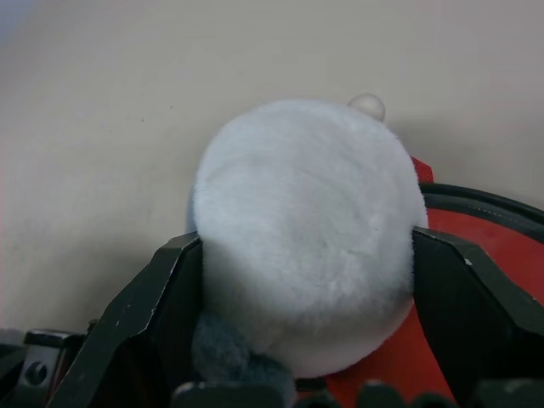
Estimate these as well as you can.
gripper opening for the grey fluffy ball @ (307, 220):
2 in
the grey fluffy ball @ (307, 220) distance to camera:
3 in
